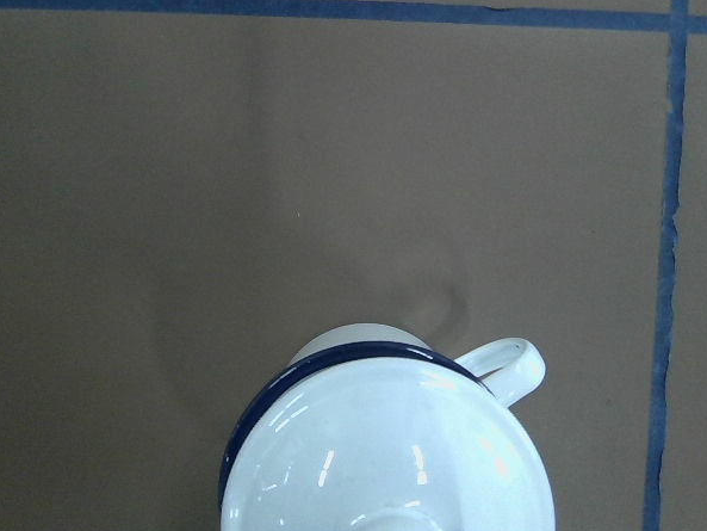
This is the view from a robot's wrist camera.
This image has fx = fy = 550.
Input: Determine whether the white domed lid at <394, 456> is positioned farther from the camera than the surface at <0, 172>.
Output: No
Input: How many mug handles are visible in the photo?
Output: One.
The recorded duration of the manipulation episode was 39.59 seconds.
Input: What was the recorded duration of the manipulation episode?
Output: 39.59 seconds.
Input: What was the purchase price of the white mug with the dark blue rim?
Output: The photo cannot show that.
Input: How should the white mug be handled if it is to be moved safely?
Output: Grasp it securely and keep it upright so that the piece resting on top does not slide off.
Input: How far into the scene is the spot at <394, 530>, counting from the camera?
Output: 14.1 cm
